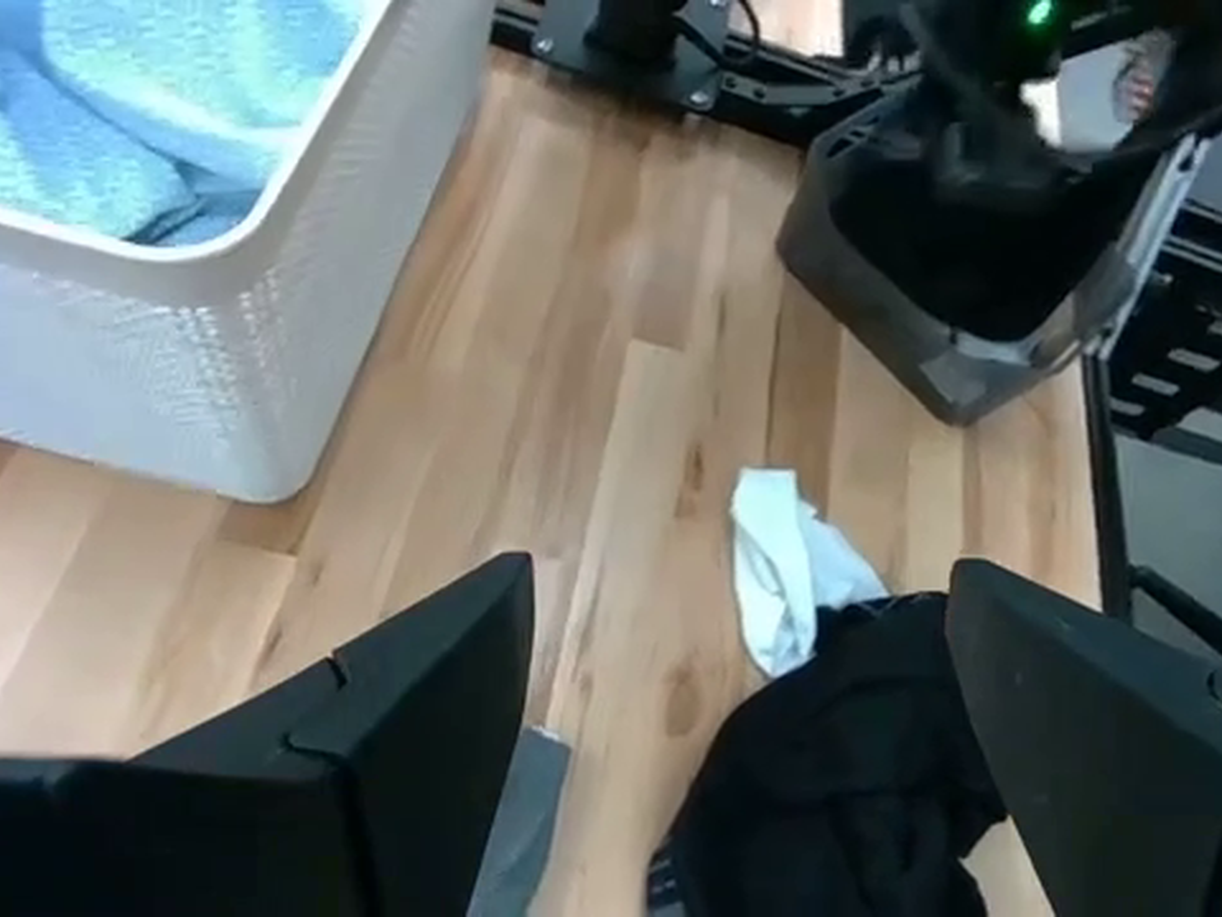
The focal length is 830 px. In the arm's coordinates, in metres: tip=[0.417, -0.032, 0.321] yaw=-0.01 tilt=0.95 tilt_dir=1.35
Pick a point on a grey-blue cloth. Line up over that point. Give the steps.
Grey-blue cloth: at (518, 821)
Where the gripper would land: (503, 873)
Offset right in the picture: about 0.004 m
Offset up in the picture: about 0.021 m
Picture right, in the arm's axes = (cos(yaw), sin(yaw)) = (cos(-0.01), sin(-0.01)) = (1.000, -0.010)
Picture up, in the arm's axes = (-sin(yaw), cos(yaw)) = (0.010, 1.000)
Move = offset right * picture right + offset up * picture up = 0.004 * (1.000, -0.010) + 0.021 * (0.010, 1.000) = (0.004, 0.021) m
Goal = tip + move = (0.417, -0.032) + (0.004, 0.021) = (0.421, -0.011) m
Length of the move = sqrt(0.004^2 + 0.021^2) = 0.021 m
Already lined up (within 0.02 m)? 0.021 >= 0.02, so no
